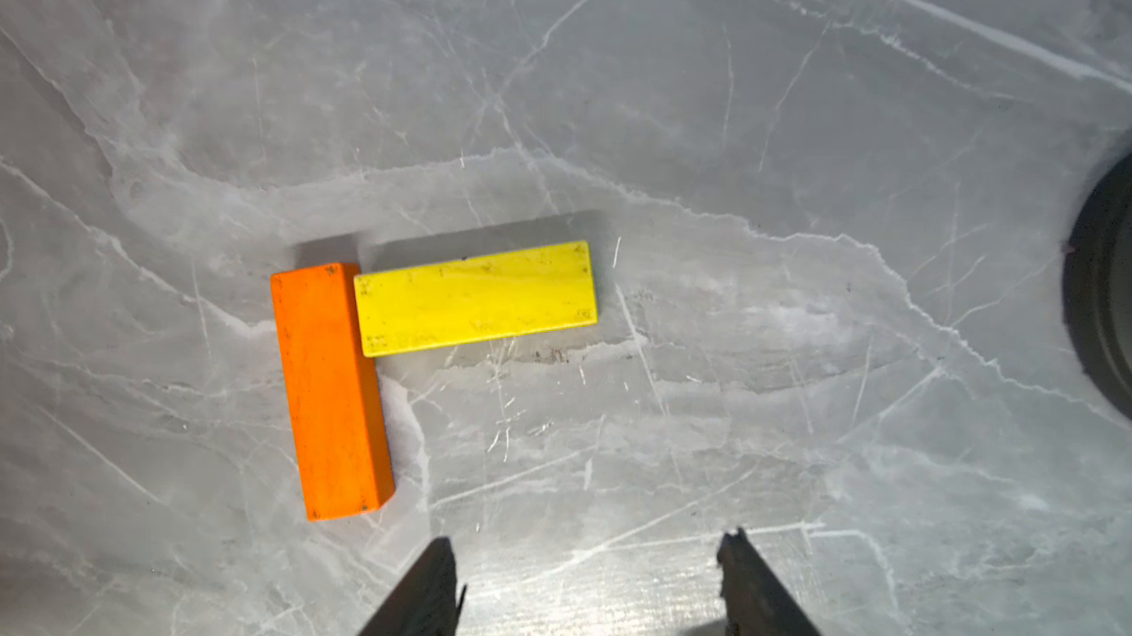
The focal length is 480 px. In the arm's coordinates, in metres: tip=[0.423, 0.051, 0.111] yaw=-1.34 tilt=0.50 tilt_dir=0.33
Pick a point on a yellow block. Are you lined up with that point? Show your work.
Yellow block: at (476, 298)
Spot straight below the gripper: (605, 437)
Offset right in the picture ≈ -0.048 m
Offset up in the picture ≈ 0.051 m
Picture right, in the arm's axes = (cos(yaw), sin(yaw)) = (cos(-1.34), sin(-1.34)) = (0.229, -0.973)
Picture up, in the arm's axes = (-sin(yaw), cos(yaw)) = (0.973, 0.229)
Move = offset right × picture right + offset up × picture up = -0.048 × (0.229, -0.973) + 0.051 × (0.973, 0.229) = (0.039, 0.058) m
New position = tip + move = (0.423, 0.051) + (0.039, 0.058) = (0.462, 0.109) m
Distance to move = √(0.039² + 0.058²) = 0.070 m
Lined up (within 0.02 m)? 0.070 ≥ 0.02, so no
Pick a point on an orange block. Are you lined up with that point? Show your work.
Orange block: at (331, 389)
Spot straight below the gripper: (605, 437)
Offset right in the picture ≈ -0.104 m
Offset up in the picture ≈ 0.018 m
Picture right, in the arm's axes = (cos(yaw), sin(yaw)) = (cos(-1.34), sin(-1.34)) = (0.229, -0.973)
Picture up, in the arm's axes = (-sin(yaw), cos(yaw)) = (0.973, 0.229)
Move = offset right × picture right + offset up × picture up = -0.104 × (0.229, -0.973) + 0.018 × (0.973, 0.229) = (-0.006, 0.105) m
New position = tip + move = (0.423, 0.051) + (-0.006, 0.105) = (0.417, 0.156) m
Distance to move = √((-0.006)² + 0.105²) = 0.105 m
Lined up (within 0.02 m)? 0.105 ≥ 0.02, so no
